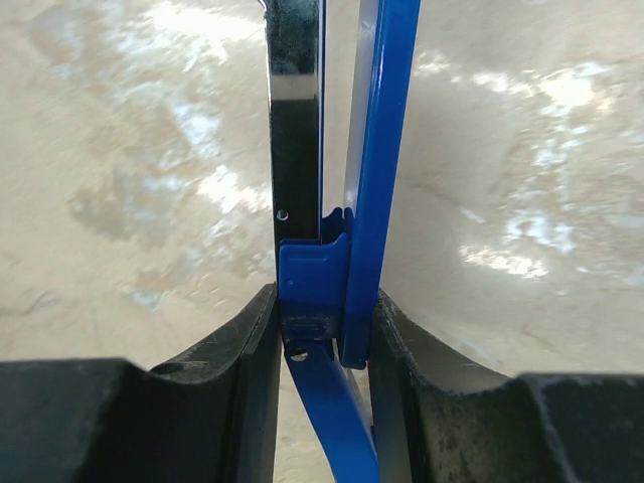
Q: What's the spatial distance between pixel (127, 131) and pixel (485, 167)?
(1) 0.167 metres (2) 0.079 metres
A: 1
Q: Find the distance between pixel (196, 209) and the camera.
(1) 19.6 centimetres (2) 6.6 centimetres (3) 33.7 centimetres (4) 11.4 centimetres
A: 1
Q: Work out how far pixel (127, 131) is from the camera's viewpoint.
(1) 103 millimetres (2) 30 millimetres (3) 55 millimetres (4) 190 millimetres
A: 4
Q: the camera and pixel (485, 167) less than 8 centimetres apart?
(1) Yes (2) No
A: 2
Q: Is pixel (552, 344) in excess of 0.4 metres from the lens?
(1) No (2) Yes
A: 1
